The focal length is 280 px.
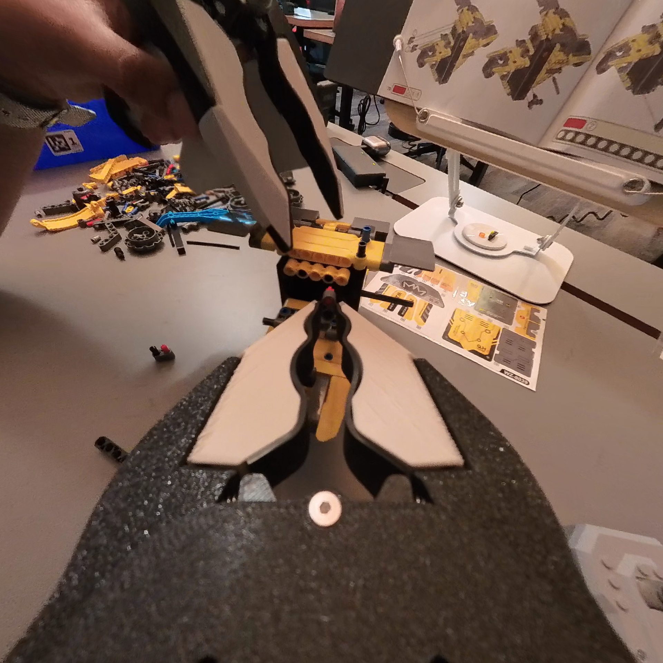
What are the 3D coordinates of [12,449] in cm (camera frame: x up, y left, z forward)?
(-8.1, 21.9, 19.1)

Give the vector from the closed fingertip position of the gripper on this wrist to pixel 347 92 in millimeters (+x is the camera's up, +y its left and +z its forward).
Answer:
(1788, -123, 1941)

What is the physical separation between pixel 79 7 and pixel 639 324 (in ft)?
1.75

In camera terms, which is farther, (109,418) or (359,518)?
(109,418)

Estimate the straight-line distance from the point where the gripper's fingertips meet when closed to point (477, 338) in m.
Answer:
0.21

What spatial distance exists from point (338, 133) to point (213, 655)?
0.80 meters

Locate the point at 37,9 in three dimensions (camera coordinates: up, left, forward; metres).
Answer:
(0.141, 0.128, 0.122)

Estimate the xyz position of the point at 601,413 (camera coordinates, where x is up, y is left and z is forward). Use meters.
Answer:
(-0.073, -0.241, 0.248)

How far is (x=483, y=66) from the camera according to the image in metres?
0.25

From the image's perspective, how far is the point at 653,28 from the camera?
0.625 feet

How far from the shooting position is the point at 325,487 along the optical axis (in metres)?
0.19

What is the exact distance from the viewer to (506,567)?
4.5 cm

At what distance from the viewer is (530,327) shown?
308 mm

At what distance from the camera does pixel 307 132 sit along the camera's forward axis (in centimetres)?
17.7

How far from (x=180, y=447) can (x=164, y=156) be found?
607 millimetres

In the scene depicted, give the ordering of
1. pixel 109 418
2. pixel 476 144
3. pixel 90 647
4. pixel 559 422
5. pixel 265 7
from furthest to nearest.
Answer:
pixel 476 144
pixel 559 422
pixel 109 418
pixel 265 7
pixel 90 647

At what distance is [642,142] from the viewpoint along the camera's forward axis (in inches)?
8.10

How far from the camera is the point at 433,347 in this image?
279 mm

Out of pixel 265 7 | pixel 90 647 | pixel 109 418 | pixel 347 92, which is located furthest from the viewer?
pixel 347 92

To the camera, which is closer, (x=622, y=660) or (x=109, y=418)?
(x=622, y=660)

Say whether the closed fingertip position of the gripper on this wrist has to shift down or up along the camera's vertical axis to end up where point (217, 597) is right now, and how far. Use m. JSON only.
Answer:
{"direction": "down", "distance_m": 0.054}

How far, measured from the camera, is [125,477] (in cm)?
6.1

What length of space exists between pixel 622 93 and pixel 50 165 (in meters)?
0.69

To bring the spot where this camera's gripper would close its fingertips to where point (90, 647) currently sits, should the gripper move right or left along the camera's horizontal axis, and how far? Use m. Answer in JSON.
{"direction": "left", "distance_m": 0.032}

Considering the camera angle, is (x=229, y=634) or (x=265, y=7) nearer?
(x=229, y=634)

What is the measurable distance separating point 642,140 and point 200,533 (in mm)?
346
